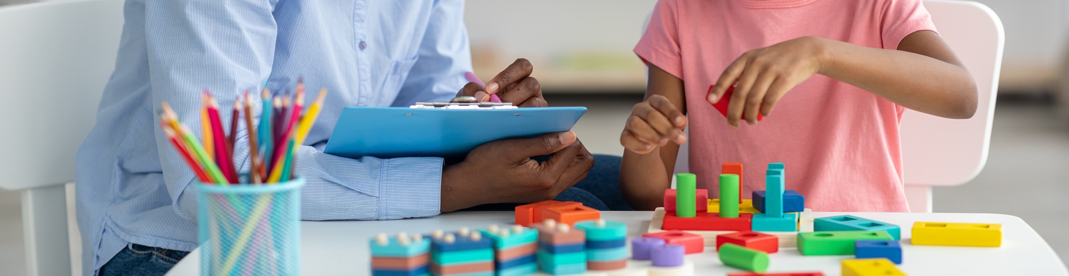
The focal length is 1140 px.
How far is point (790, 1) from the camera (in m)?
1.619
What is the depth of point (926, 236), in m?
1.106
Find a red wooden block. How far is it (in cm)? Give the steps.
Position in the image: (708, 222)
Opposite edges: (662, 224), (751, 222)
Span in pixels = √((751 - 662)² + (224 - 222)²) = 89 px
Actual span ≈ 9.0 cm
Distance = focal length · actual span / span in pixels = 1140 · 9.0 / 89 = 115.3 cm
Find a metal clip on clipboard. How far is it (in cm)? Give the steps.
Position in the image: (464, 104)
Opposite edges: (410, 105), (517, 107)
Span in pixels = √((517 - 410)² + (107 - 105)²) = 107 px
Actual span ≈ 12.3 cm
Distance = focal length · actual span / span in pixels = 1140 · 12.3 / 107 = 131.0 cm
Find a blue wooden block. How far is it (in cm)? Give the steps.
Position in the image: (854, 225)
Opposite edges: (813, 222), (900, 229)
Span in pixels = √((900 - 813)² + (229 - 222)²) = 87 px
Actual span ≈ 8.8 cm
Distance = focal length · actual span / span in pixels = 1140 · 8.8 / 87 = 115.3 cm
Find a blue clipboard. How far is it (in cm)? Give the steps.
Position in the image: (437, 130)
Opposite edges: (330, 136), (578, 120)
Span in pixels = √((578 - 330)² + (136 - 120)²) = 249 px
Actual span ≈ 27.1 cm
Distance = focal length · actual span / span in pixels = 1140 · 27.1 / 249 = 124.1 cm
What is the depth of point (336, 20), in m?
1.581
